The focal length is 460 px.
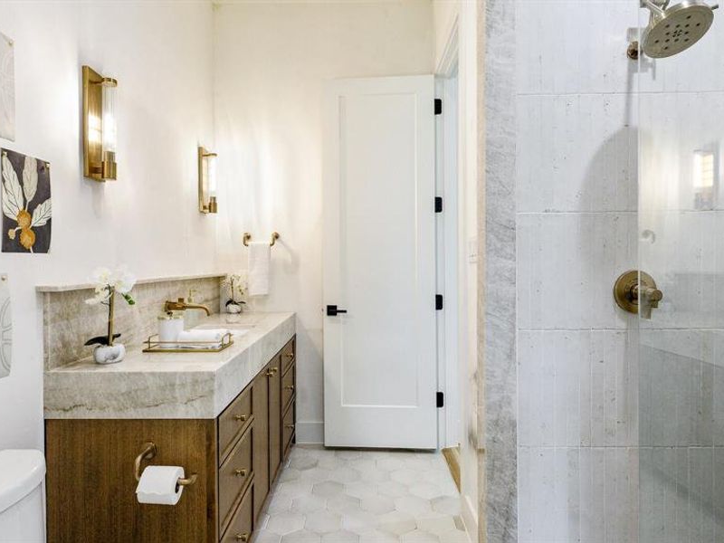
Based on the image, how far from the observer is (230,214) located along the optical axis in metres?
3.24

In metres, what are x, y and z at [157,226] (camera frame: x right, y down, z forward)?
(-1.05, -0.23, 2.36)

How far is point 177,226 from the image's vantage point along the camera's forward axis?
2.61 metres

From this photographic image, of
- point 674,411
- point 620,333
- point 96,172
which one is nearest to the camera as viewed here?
point 674,411

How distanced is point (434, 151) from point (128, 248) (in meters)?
1.92

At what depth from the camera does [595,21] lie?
1373 mm

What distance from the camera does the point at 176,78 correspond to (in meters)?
2.62

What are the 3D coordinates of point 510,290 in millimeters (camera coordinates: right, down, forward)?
(449, 56, 1404)

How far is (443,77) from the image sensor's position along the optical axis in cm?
300

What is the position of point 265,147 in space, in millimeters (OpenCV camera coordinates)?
(-675, -863, 3221)

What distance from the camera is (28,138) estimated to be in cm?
144

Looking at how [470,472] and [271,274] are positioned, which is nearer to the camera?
[470,472]

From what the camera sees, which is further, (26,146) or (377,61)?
(377,61)

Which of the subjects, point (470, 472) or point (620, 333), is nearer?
point (620, 333)

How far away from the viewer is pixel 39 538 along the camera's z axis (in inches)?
42.1

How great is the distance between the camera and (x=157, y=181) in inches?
93.3

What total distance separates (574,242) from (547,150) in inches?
11.3

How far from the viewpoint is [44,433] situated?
1.45 m

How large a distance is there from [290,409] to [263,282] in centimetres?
84

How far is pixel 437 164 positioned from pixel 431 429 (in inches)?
68.1

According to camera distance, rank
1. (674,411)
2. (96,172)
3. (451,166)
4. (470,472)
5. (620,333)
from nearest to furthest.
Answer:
(674,411) → (620,333) → (96,172) → (470,472) → (451,166)

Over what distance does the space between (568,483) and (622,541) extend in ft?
0.75

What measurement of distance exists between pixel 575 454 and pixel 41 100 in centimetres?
203
